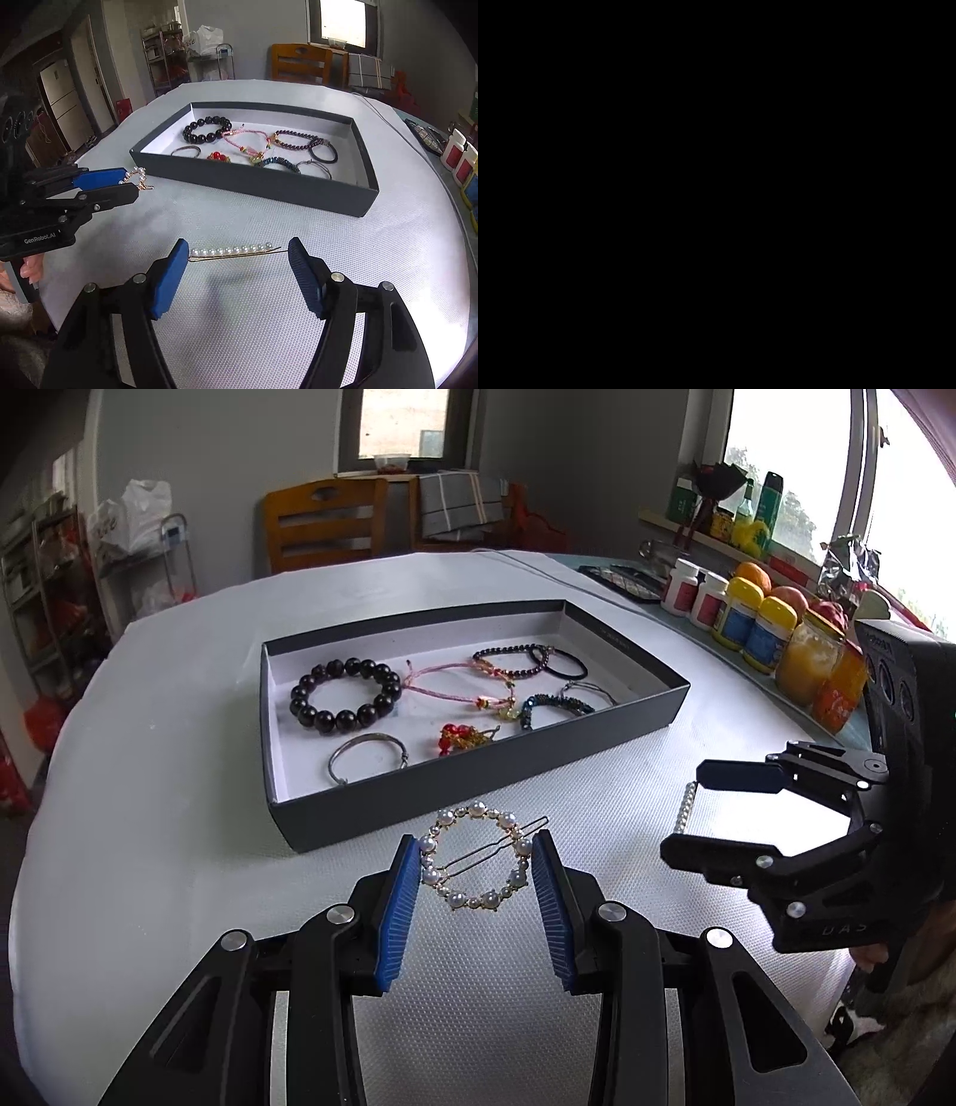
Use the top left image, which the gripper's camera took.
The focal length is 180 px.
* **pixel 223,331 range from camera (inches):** 4.3
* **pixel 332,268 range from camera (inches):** 5.2
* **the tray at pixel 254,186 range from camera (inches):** 7.2
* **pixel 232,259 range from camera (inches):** 5.9
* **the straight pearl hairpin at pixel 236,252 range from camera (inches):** 6.0
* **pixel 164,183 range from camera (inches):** 8.9
